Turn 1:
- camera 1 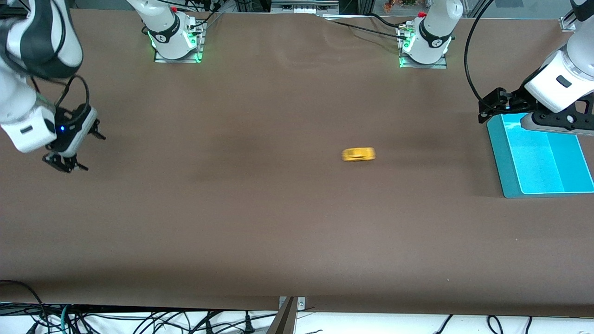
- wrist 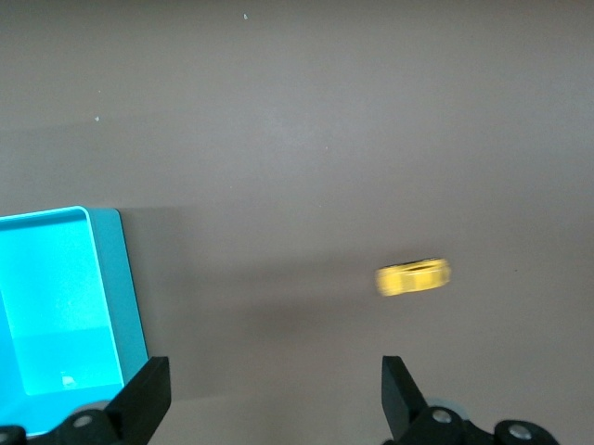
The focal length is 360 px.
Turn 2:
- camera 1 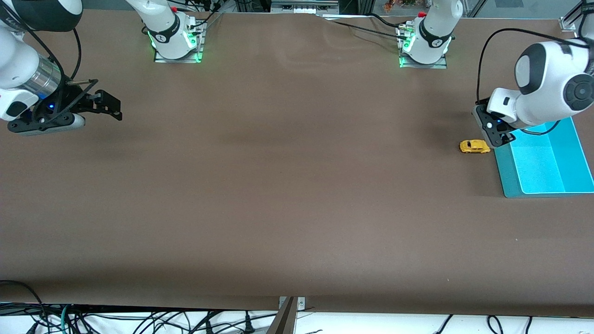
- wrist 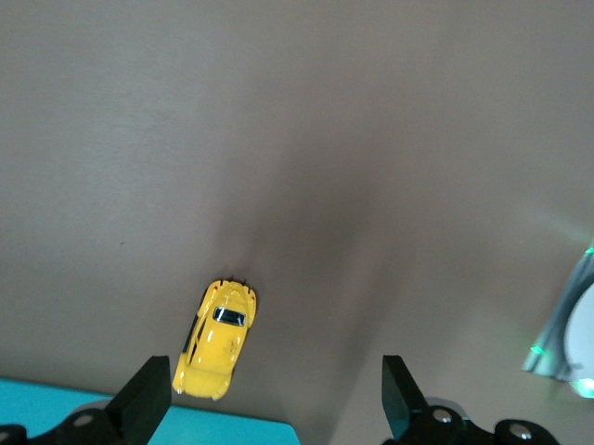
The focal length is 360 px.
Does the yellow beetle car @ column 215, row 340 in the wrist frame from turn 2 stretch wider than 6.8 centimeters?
no
